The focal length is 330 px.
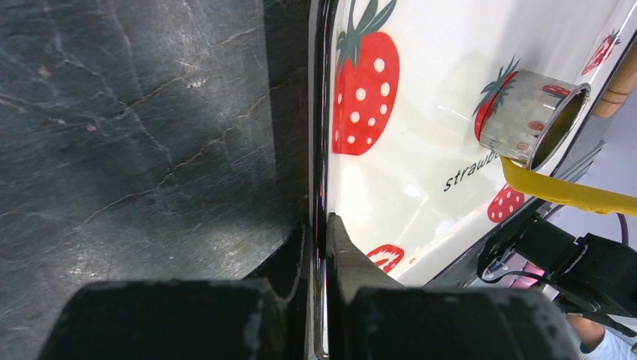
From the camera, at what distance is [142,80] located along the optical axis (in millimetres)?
80

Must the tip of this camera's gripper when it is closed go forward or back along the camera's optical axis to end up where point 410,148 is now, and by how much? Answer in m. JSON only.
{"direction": "forward", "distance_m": 0.023}

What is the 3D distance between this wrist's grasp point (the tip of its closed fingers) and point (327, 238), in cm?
3.6

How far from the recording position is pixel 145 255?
108 millimetres

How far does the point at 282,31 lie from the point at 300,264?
0.224 feet

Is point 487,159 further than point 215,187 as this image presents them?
Yes

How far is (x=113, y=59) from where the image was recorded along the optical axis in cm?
7.5

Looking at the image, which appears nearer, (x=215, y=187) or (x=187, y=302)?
(x=187, y=302)

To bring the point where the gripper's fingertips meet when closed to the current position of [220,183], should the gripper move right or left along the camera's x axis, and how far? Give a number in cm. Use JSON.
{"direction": "left", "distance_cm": 3.3}

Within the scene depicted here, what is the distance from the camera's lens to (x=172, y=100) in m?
0.088

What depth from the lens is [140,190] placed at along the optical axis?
0.312 feet

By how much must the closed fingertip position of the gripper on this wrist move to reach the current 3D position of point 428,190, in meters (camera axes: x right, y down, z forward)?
(0.071, -0.013, 0.065)

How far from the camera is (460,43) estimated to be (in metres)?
0.150

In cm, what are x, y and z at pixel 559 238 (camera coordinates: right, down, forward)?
(31.4, 7.7, 43.0)

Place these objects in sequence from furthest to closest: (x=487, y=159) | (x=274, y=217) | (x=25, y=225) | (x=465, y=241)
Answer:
(x=465, y=241) > (x=487, y=159) > (x=274, y=217) > (x=25, y=225)

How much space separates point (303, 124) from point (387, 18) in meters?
0.048

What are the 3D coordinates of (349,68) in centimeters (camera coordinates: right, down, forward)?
(0.9, -4.1, 11.7)

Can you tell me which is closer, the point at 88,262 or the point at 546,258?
the point at 88,262

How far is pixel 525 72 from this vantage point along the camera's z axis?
0.205 metres

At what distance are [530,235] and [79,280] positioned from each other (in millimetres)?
505

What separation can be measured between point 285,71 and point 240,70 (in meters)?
0.016

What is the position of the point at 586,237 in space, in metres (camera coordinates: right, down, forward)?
(0.342, 0.073, 0.420)

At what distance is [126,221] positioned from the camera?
98 millimetres

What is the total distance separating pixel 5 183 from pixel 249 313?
79 millimetres

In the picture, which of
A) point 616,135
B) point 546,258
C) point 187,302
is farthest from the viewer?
point 616,135

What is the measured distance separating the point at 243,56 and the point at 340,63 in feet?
0.115

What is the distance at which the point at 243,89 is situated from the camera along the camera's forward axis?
0.099 m
